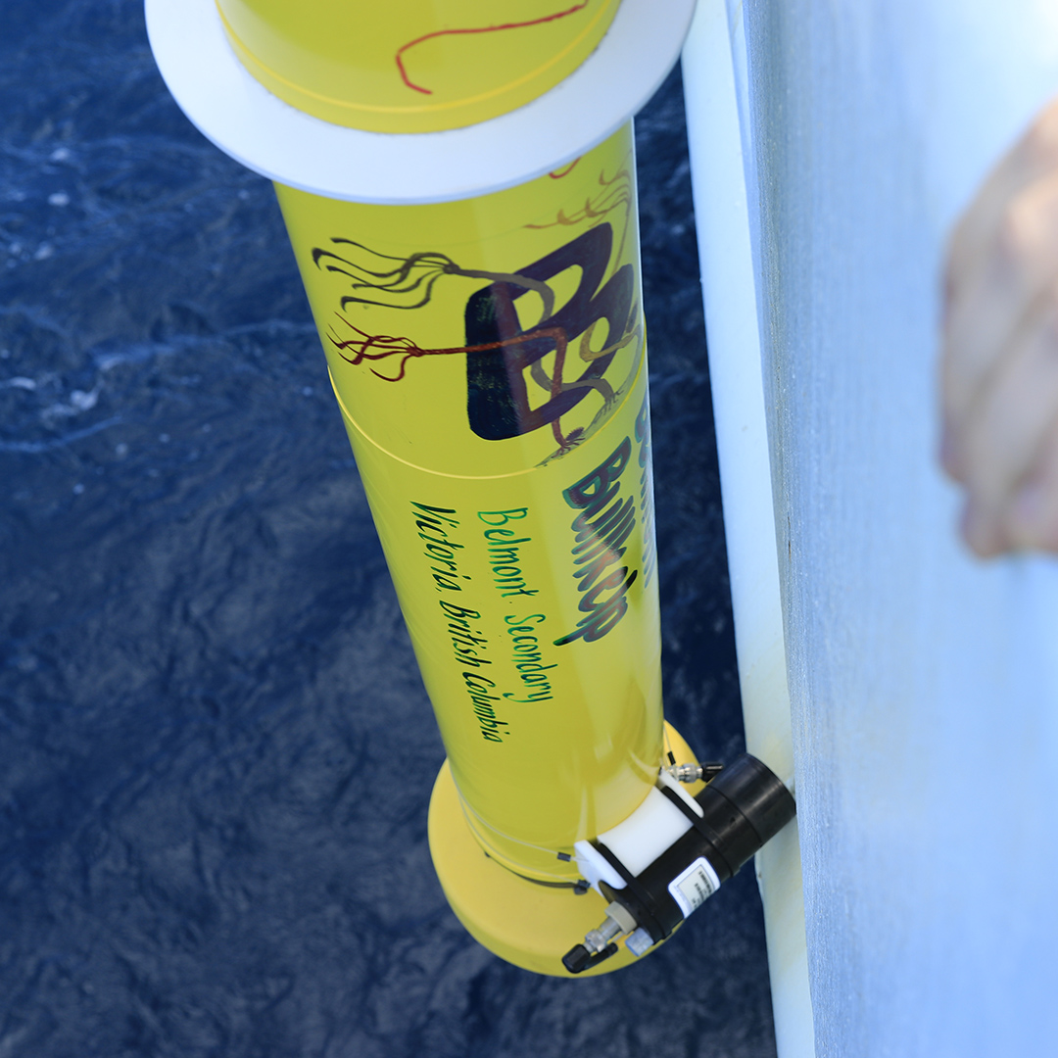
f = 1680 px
Question: Is the black plastic cylinder at 710,838 in excess of 3000 millimeters from the lens?
Answer: Nope

Question: Report the depth value at pixel 233,777. Answer in mm. Leave out the unit.
Answer: 1586

Question: in the picture how much farther away pixel 565,31 is than pixel 890,83
Answer in mm. Leave out the unit.
Answer: 124

Question: Pixel 581,465 is how far from the camera? Answer in mm. Leave out the unit.
Answer: 952

Question: Judging from the image, how far is the black plastic cylinder at 710,838 from pixel 890,83? Answer in mm. Leave out the unit.
Answer: 732

